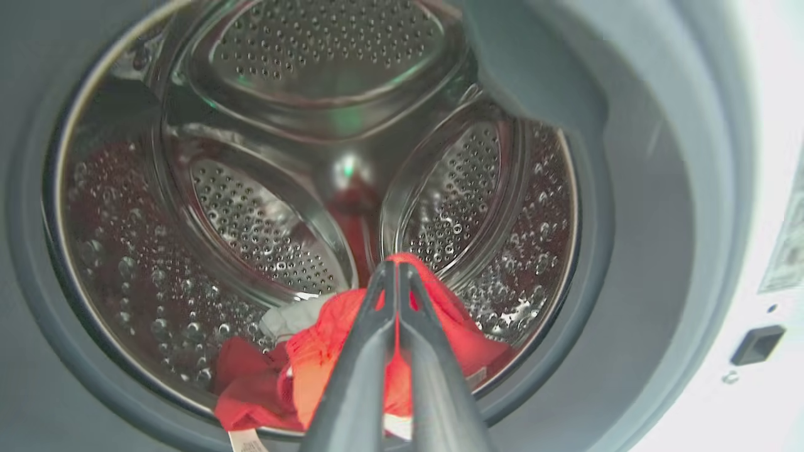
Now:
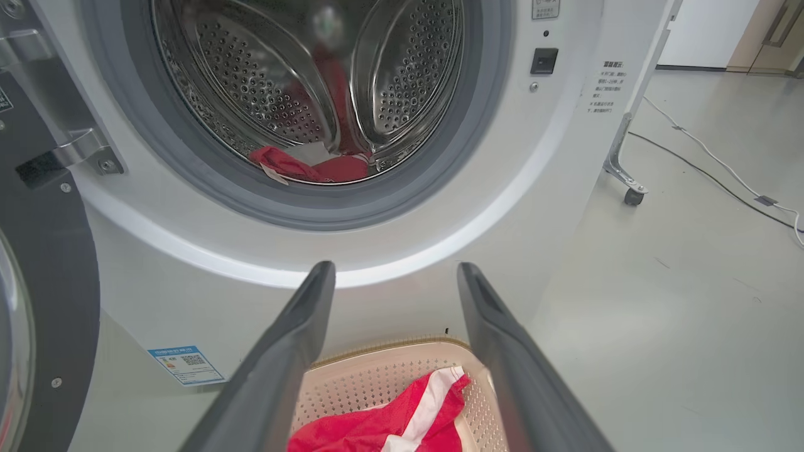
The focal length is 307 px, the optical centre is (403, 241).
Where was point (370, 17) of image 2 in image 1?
[401, 165]
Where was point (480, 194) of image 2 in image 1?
out of view
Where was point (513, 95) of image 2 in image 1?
[694, 394]
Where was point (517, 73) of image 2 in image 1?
[712, 361]
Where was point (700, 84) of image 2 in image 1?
hidden
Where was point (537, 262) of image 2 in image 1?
out of view
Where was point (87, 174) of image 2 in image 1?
out of view
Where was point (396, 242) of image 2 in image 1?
out of view
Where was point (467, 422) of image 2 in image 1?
out of view
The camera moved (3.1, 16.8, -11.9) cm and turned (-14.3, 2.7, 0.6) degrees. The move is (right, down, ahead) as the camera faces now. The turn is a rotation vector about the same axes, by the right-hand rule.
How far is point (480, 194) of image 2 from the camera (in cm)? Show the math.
Match in image 1: out of view, so can't triangulate
Depth ≈ 34.0 cm
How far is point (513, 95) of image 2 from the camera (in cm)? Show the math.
Match in image 1: (694, 394)
Lens distortion: too large to triangulate
Depth ≈ 27.8 cm
